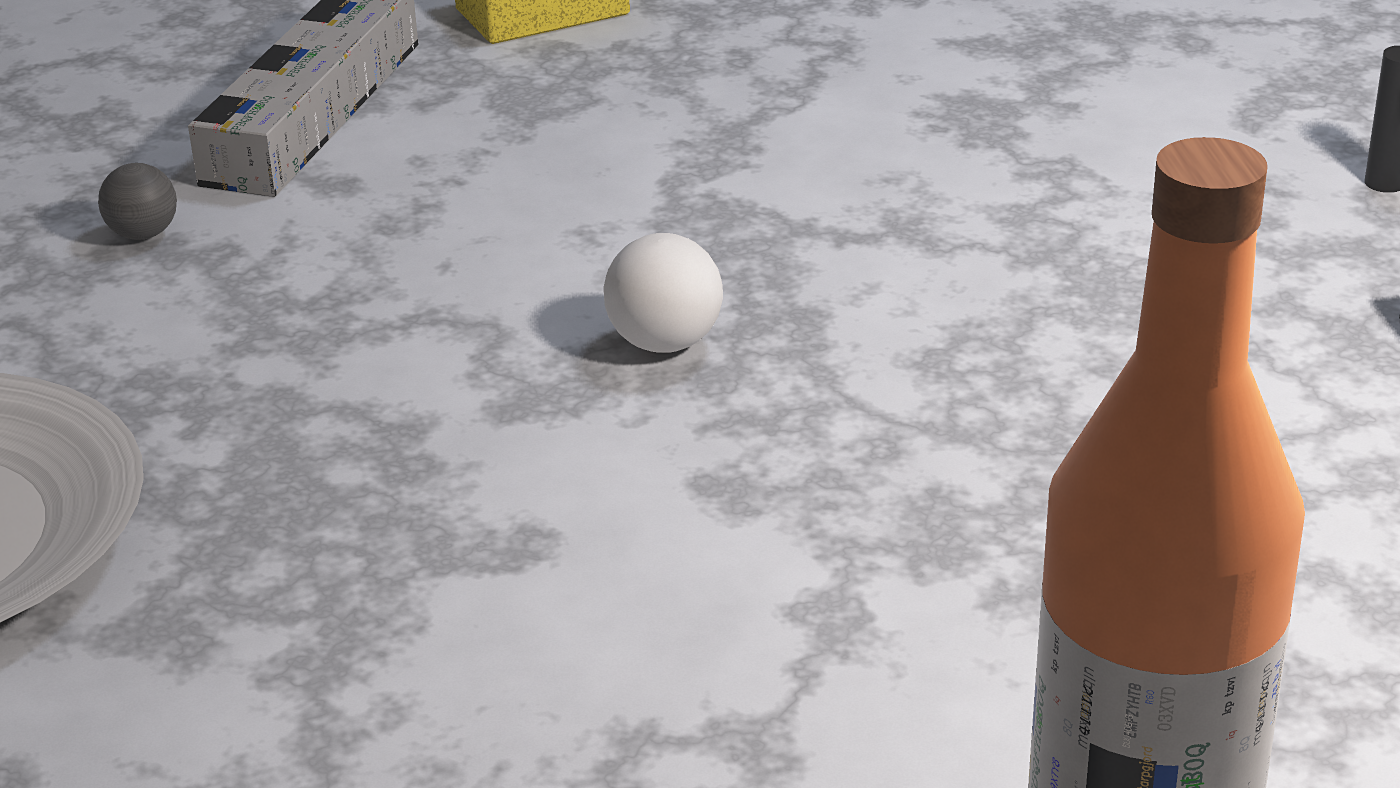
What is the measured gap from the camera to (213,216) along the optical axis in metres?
1.264

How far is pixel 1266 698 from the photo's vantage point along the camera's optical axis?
0.728 m

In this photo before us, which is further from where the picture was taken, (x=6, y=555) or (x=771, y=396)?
(x=771, y=396)

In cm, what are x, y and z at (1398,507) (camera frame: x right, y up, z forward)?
(30.0, -4.9, 102.4)

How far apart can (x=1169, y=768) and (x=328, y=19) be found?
0.813 metres

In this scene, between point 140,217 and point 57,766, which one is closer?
point 57,766

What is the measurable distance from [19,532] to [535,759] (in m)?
0.273

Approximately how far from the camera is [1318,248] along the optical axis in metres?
1.208

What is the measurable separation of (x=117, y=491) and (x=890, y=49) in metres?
0.586

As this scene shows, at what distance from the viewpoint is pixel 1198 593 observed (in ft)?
2.263

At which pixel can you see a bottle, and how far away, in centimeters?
[1173, 521], 68.5 centimeters

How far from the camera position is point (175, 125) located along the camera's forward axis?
1.354m

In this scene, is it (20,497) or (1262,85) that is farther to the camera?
(1262,85)

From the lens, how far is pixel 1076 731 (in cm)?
73.6

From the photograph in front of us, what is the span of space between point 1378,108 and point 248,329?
23.18 inches

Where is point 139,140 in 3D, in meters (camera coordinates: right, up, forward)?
(-0.315, 0.142, 1.340)

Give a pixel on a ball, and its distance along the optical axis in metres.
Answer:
(137, 201), 1.219 metres

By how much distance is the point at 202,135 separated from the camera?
127.2 cm

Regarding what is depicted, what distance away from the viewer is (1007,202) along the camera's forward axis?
4.121 feet
